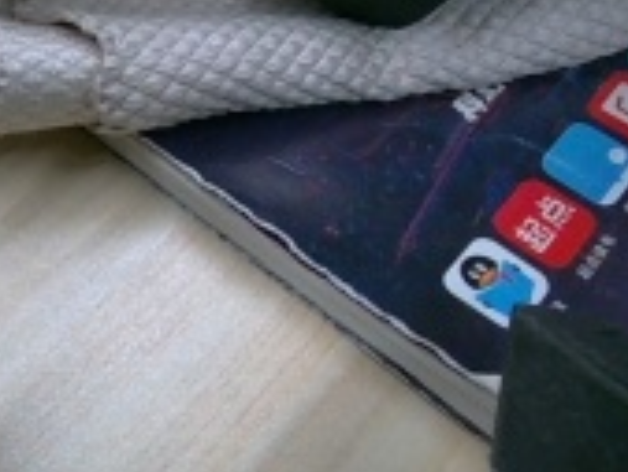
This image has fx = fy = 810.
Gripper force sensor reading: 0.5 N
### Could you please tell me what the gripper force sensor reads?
0.5 N

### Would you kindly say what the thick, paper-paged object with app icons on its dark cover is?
A book or magazine

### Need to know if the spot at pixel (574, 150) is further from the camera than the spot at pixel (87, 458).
yes

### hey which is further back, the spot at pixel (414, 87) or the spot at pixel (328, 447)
the spot at pixel (414, 87)

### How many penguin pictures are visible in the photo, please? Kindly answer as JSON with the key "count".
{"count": 1}

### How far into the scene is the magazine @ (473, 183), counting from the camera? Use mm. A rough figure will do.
~136 mm

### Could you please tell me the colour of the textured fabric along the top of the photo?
Light grey

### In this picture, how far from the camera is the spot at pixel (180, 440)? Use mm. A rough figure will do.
~113 mm

